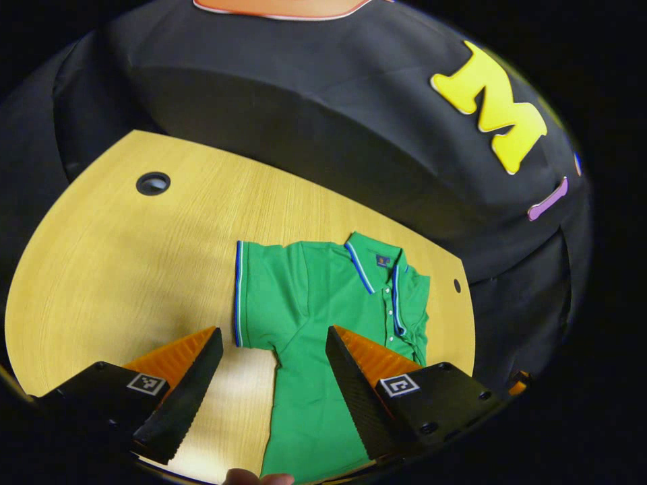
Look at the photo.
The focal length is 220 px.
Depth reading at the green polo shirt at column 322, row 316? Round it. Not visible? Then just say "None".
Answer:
28 cm
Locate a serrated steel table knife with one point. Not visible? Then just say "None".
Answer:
None
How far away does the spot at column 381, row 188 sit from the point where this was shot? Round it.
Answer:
44 cm
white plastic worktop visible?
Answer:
no
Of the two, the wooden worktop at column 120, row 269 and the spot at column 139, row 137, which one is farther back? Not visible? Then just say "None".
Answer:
the spot at column 139, row 137
